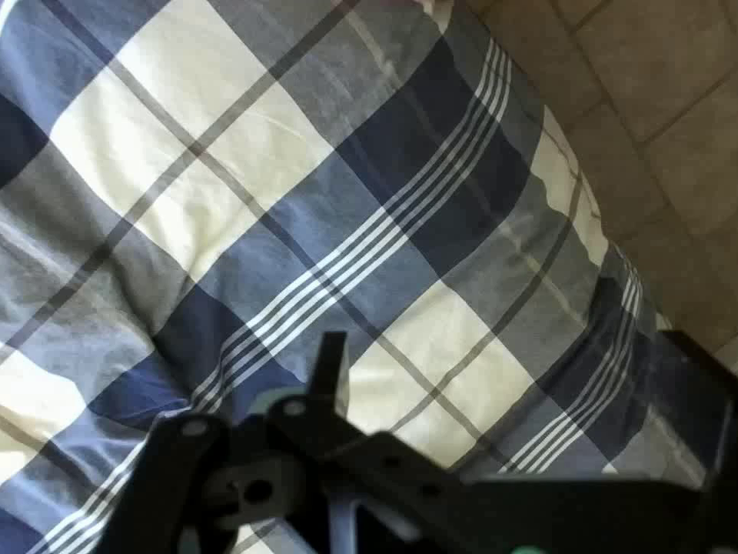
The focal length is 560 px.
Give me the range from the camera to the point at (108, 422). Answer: 48.8 centimetres
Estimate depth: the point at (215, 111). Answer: 42.7 centimetres
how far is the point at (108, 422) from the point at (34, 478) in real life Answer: 8.8 centimetres
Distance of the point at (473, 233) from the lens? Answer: 49.9 centimetres
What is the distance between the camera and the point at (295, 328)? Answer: 49.5 centimetres
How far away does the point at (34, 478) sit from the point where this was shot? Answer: 50.3 centimetres
